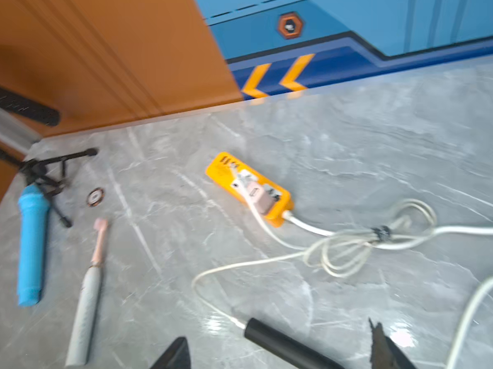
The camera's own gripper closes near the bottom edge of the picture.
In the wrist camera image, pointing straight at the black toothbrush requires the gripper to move down.
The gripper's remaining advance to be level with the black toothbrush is 15.2 centimetres.
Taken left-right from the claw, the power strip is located 11.2 centimetres left.
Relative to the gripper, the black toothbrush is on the right.
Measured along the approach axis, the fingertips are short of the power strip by 36.8 centimetres.
